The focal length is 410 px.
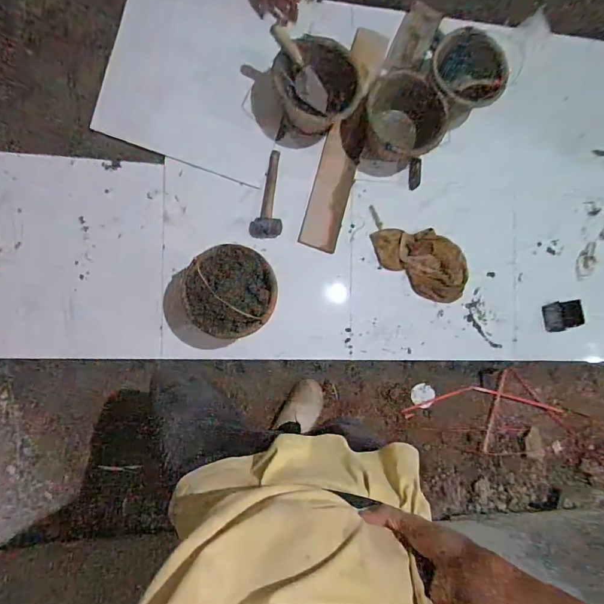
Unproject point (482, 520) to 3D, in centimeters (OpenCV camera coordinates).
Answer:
(62.3, 75.4, 135.1)

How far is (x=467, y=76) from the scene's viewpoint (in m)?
1.350

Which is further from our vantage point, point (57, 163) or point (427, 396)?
point (427, 396)

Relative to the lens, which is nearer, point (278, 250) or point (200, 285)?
point (200, 285)

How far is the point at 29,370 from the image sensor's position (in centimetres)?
114.4

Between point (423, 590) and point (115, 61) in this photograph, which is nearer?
point (423, 590)

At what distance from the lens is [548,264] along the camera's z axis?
4.688 feet

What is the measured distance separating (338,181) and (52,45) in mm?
902

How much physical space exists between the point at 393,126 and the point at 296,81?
330 mm

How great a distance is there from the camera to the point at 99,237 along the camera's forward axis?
1206mm

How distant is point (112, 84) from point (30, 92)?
0.229 metres

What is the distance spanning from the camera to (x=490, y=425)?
137.4 cm

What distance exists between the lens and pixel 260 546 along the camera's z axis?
0.376m

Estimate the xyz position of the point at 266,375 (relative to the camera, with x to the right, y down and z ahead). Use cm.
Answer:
(-11.5, 23.9, 129.3)

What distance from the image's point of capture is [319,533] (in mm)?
395

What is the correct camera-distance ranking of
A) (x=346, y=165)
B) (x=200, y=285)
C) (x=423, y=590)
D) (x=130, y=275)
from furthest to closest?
(x=346, y=165) → (x=130, y=275) → (x=200, y=285) → (x=423, y=590)

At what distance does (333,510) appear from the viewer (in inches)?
16.61

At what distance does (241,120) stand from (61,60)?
0.532 metres

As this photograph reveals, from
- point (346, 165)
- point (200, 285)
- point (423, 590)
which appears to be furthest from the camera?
point (346, 165)

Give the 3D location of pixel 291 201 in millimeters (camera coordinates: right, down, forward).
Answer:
(-34, -310, 1322)

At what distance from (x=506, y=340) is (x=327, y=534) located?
46.36 inches

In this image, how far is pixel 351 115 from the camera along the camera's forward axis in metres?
1.291

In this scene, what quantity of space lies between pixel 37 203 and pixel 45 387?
20.78 inches
